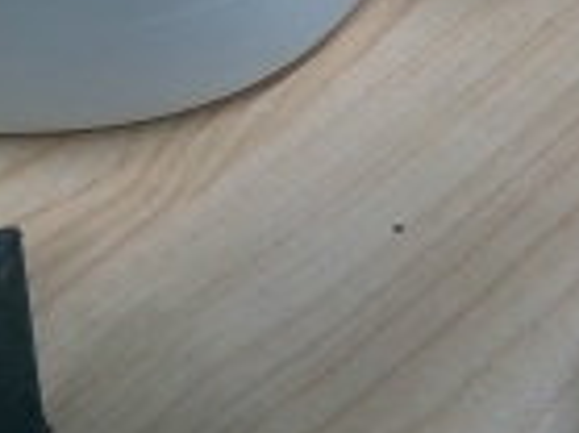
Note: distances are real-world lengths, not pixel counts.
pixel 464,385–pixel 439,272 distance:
0.015 m
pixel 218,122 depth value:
0.123 m
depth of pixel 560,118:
0.123 m
